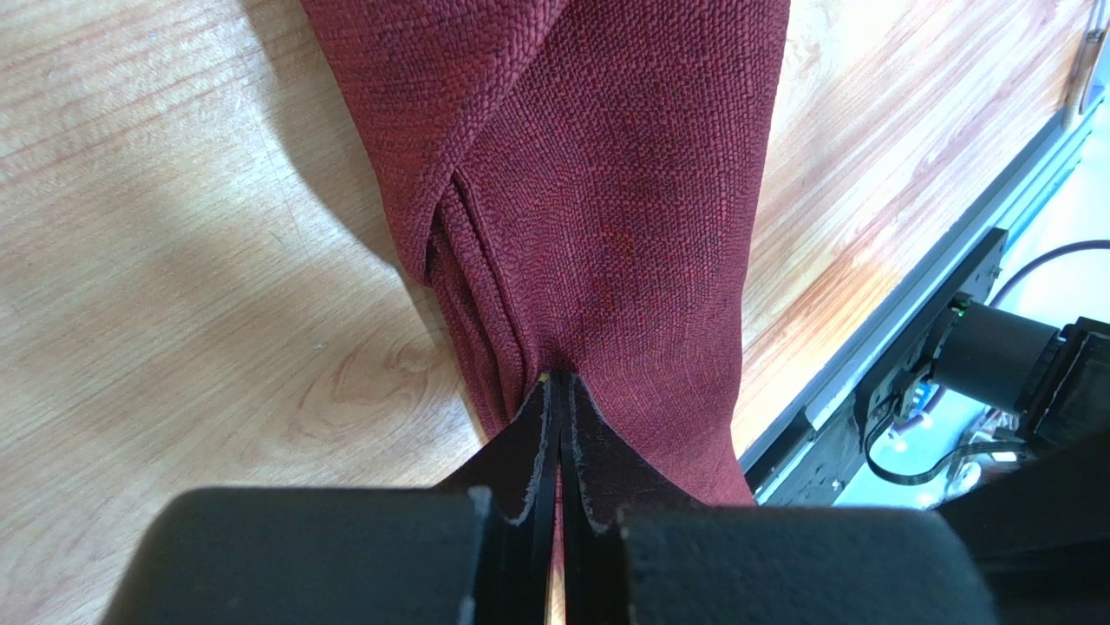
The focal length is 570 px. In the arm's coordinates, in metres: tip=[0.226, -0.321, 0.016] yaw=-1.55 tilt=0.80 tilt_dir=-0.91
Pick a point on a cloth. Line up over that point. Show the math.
Cloth: pixel (560, 115)
Where the gripper would land: (536, 373)
Error right in the picture ≈ -0.004 m
Error up in the picture ≈ 0.069 m
Picture right, in the arm's axes = (cos(yaw), sin(yaw)) = (cos(-1.55), sin(-1.55)) = (0.021, -1.000)
Picture up, in the arm's axes = (-sin(yaw), cos(yaw)) = (1.000, 0.021)
Move = error right × picture right + error up × picture up = -0.004 × (0.021, -1.000) + 0.069 × (1.000, 0.021) = (0.069, 0.005) m
New position = tip + move = (0.226, -0.321) + (0.069, 0.005) = (0.295, -0.316) m
Length of the move = √(0.069² + 0.005²) = 0.069 m
Already lined up (within 0.02 m)? 0.069 ≥ 0.02, so no
